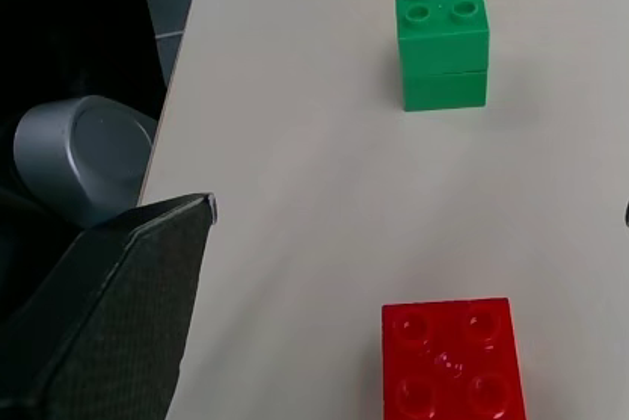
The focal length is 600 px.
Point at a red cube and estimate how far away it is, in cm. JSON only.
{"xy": [451, 381], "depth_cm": 12.8}
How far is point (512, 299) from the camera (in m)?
0.169
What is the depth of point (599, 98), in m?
0.213
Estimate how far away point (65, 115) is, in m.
0.394
